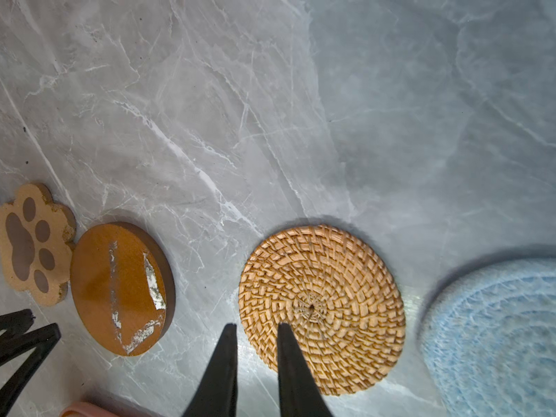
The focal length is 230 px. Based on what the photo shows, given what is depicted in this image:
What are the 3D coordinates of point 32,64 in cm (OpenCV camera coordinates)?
(-23.9, -13.2, 20.6)

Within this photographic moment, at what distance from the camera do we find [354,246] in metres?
0.147

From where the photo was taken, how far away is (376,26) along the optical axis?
13.6cm

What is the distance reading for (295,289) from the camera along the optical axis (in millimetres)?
161

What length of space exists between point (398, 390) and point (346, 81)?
0.597 ft

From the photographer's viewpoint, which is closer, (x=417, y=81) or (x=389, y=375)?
(x=417, y=81)

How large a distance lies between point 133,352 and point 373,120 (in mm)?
248

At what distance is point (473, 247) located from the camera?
0.449ft

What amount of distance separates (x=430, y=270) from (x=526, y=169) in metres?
0.066

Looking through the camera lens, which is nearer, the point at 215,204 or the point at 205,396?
the point at 205,396

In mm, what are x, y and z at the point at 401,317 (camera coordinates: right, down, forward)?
(72, 60, 145)

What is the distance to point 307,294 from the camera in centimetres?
15.8

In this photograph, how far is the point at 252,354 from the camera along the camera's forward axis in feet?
0.584

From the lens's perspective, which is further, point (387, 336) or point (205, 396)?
point (387, 336)

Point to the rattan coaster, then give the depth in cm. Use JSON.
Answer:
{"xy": [321, 306], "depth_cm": 15.7}

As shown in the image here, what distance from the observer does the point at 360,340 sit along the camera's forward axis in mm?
151

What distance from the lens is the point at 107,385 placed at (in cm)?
22.4
